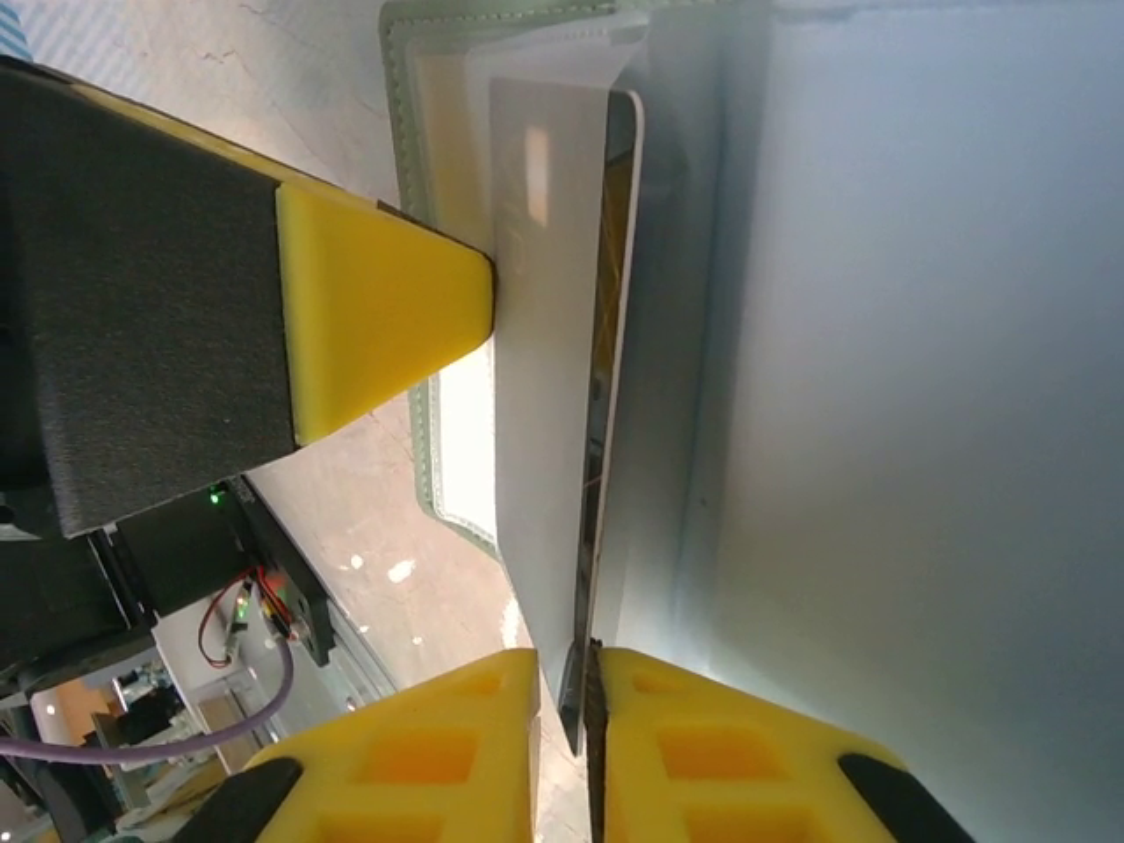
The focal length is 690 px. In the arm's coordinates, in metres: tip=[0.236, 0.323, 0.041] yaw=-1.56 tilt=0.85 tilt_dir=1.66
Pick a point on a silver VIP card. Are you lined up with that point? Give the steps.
Silver VIP card: pixel (548, 352)
Where the gripper would land, going straight down: (711, 575)
Offset right in the picture ≈ -0.023 m
Offset up in the picture ≈ 0.036 m
Picture right, in the arm's axes = (cos(yaw), sin(yaw)) = (cos(-1.56), sin(-1.56)) = (0.011, -1.000)
Picture up, in the arm's axes = (-sin(yaw), cos(yaw)) = (1.000, 0.011)
Move = offset right × picture right + offset up × picture up = -0.023 × (0.011, -1.000) + 0.036 × (1.000, 0.011) = (0.036, 0.023) m
Target = tip + move = (0.236, 0.323) + (0.036, 0.023) = (0.272, 0.346) m
Distance to move = √(0.036² + 0.023²) = 0.043 m
Lined up (within 0.02 m)? 0.043 ≥ 0.02, so no
